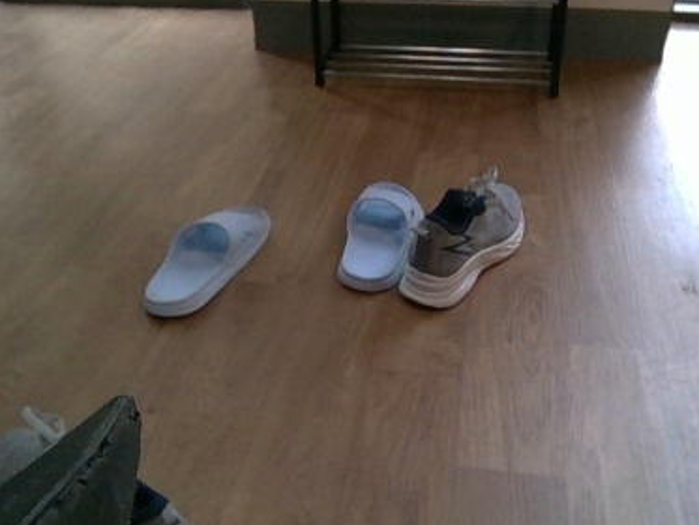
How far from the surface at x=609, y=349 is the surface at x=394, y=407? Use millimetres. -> 271 mm.
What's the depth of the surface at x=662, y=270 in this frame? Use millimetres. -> 993 mm.
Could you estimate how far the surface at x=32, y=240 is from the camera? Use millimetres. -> 1108 mm.
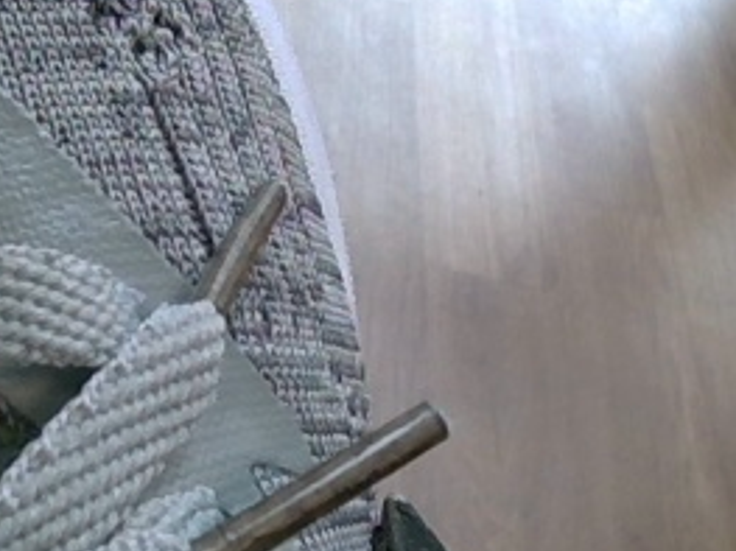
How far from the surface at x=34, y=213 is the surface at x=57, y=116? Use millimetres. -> 10 mm.
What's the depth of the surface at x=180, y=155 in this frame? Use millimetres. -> 88 mm.
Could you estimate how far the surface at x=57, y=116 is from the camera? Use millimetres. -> 85 mm.
